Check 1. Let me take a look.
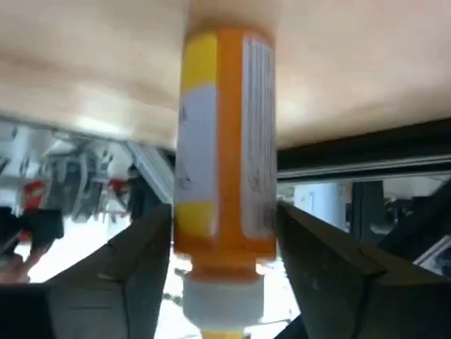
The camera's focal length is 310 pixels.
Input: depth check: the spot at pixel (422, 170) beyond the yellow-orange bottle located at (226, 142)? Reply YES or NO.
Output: YES.
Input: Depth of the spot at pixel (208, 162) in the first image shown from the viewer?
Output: ~9.2 cm.
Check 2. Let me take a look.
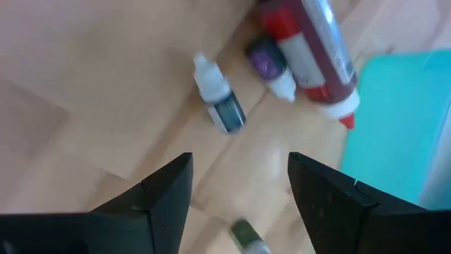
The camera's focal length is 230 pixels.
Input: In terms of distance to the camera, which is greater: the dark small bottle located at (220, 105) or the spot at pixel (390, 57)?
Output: The spot at pixel (390, 57).
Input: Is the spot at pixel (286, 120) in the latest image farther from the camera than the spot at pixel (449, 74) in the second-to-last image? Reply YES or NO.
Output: YES.
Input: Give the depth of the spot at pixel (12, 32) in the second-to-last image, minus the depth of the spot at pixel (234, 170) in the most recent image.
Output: -6.3 cm.
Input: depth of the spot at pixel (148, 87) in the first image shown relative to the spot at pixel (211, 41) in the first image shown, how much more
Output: ~5.8 cm.
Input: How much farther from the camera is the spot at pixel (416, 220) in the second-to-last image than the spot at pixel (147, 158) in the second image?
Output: 4.1 cm.
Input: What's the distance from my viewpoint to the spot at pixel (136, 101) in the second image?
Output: ~12.8 cm.
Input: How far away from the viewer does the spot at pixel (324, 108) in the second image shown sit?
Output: ~16.5 cm.
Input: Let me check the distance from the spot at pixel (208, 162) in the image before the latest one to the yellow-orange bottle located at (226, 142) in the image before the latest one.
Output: ~0.8 cm.
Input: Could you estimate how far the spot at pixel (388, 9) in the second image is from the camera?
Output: ~19.0 cm.
